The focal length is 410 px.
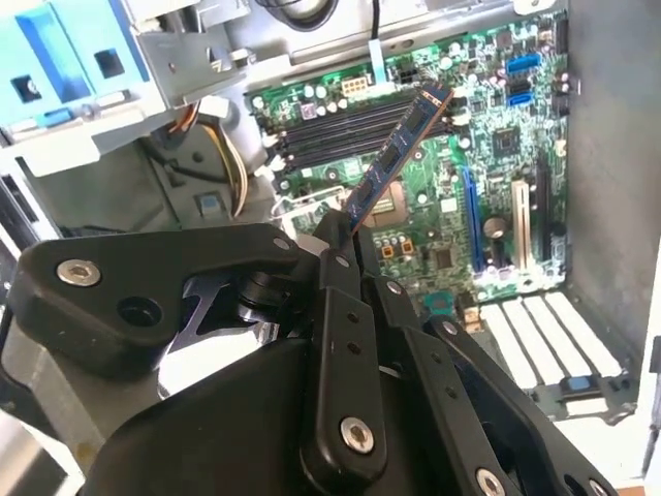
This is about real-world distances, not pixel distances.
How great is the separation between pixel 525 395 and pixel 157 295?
8.7 centimetres

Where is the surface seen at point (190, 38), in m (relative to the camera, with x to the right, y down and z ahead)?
(-0.083, -0.124, 0.240)

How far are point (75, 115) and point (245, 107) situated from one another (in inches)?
6.39

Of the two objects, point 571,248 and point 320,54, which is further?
point 571,248

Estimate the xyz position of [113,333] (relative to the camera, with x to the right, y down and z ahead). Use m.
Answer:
(-0.034, 0.013, 0.063)

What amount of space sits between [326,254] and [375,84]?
0.767ft

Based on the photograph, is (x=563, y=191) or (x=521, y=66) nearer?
(x=521, y=66)

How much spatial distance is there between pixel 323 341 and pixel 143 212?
305 millimetres

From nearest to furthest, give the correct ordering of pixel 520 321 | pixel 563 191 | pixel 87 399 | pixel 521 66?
pixel 87 399, pixel 521 66, pixel 563 191, pixel 520 321

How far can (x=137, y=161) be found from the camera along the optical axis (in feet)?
1.14

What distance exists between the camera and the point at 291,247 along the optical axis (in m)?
0.11

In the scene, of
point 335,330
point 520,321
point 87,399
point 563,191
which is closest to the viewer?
point 87,399

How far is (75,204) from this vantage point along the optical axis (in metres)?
0.25

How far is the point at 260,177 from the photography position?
14.51 inches

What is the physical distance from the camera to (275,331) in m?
0.11

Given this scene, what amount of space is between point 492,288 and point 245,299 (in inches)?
13.71

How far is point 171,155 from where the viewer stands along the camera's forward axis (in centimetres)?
36.4

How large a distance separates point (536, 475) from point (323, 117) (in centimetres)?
29.4

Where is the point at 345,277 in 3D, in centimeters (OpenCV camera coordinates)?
(0.4, 0.8, 11.2)

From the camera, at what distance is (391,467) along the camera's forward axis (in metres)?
0.07

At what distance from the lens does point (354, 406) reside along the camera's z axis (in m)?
0.07

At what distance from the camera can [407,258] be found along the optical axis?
0.39 m
